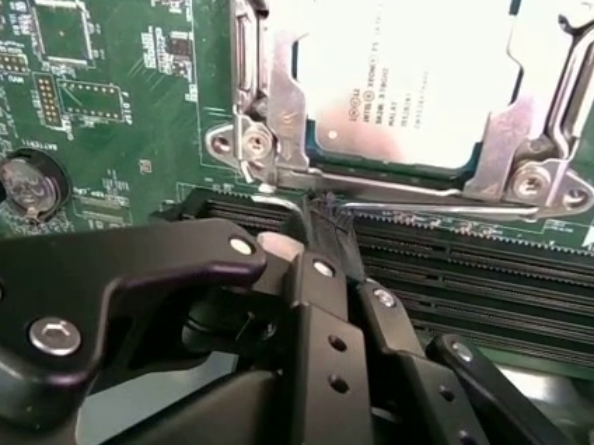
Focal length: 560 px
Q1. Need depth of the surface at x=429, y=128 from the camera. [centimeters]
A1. 13.4 cm.

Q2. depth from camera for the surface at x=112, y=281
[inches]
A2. Looks like 3.3 in.

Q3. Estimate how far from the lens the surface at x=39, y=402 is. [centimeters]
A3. That's 6.6 cm.

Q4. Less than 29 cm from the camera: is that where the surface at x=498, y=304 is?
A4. yes

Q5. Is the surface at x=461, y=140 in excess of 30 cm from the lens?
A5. no

